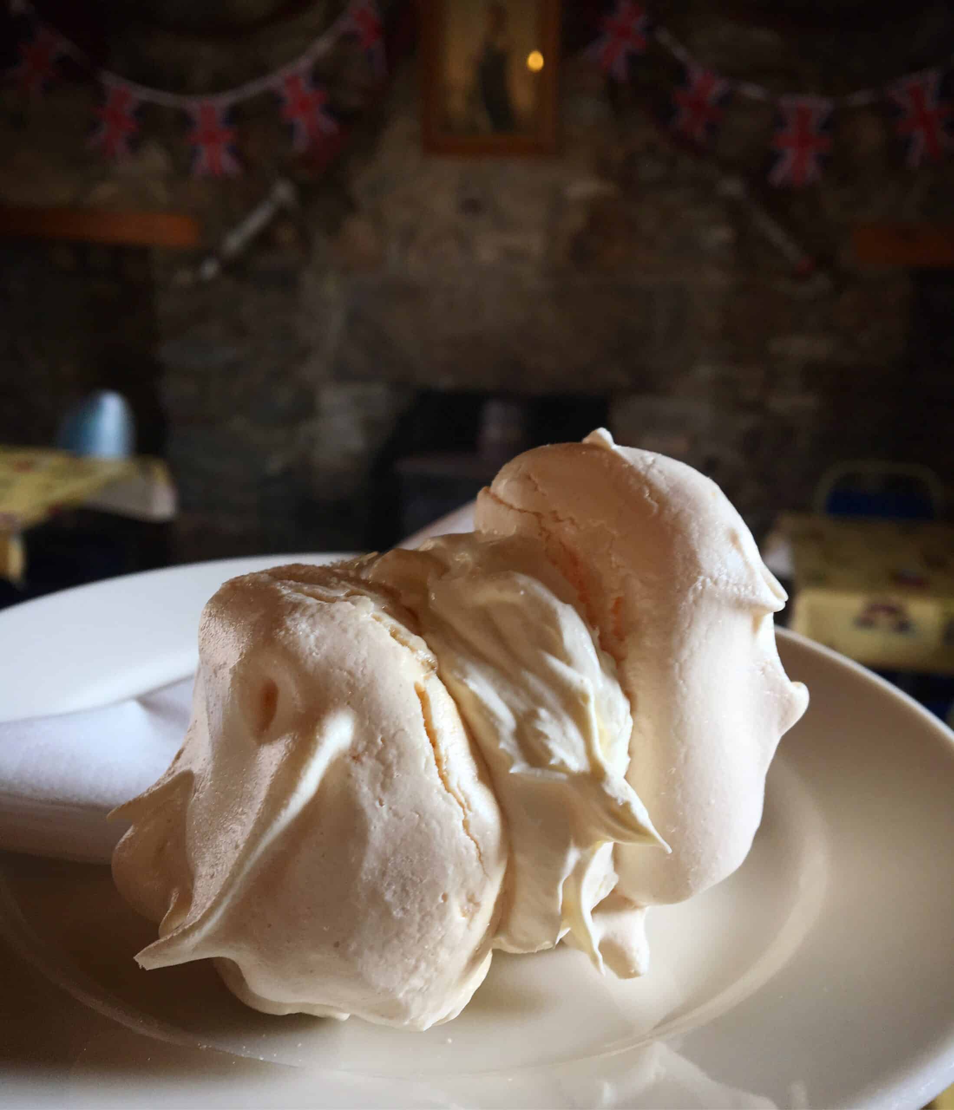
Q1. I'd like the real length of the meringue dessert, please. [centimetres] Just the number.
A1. 11.5

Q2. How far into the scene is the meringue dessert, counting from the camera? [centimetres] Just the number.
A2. 23.5

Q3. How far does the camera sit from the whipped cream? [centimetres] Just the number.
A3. 23.4

